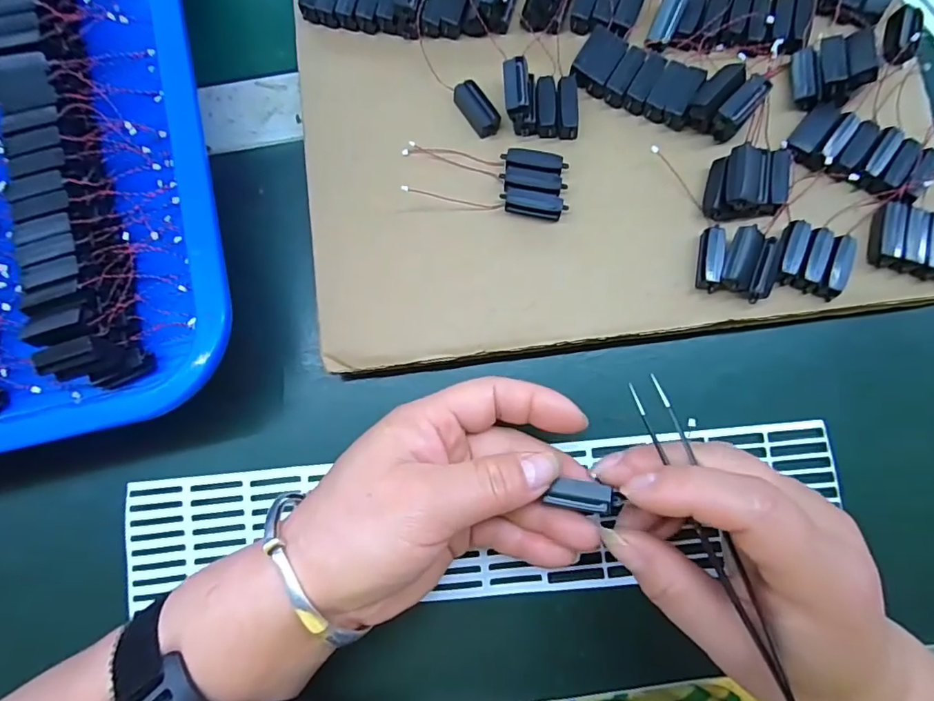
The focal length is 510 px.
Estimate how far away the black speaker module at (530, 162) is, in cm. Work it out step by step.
Opposite edges: (501, 154), (568, 165)
Physical size: about 3.3 cm
Size in pixels = sqrt((568 - 501)^2 + (165 - 154)^2) = 68 px
Distance = focal length * physical size / size in pixels = 510 * 3.3 / 68 = 24.8 cm
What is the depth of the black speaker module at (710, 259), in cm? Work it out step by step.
Opposite edges: (716, 225), (709, 292)
Physical size: about 3.2 cm
Size in pixels = sqrt((716 - 709)^2 + (292 - 225)^2) = 67 px
Distance = focal length * physical size / size in pixels = 510 * 3.2 / 67 = 24.4 cm
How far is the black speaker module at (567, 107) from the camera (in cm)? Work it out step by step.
Opposite edges: (568, 75), (569, 140)
Physical size: about 3.2 cm
Size in pixels = sqrt((569 - 568)^2 + (140 - 75)^2) = 65 px
Distance = focal length * physical size / size in pixels = 510 * 3.2 / 65 = 25.1 cm
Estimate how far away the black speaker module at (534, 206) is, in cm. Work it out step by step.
Opposite edges: (501, 196), (567, 209)
Physical size: about 3.2 cm
Size in pixels = sqrt((567 - 501)^2 + (209 - 196)^2) = 67 px
Distance = focal length * physical size / size in pixels = 510 * 3.2 / 67 = 24.4 cm
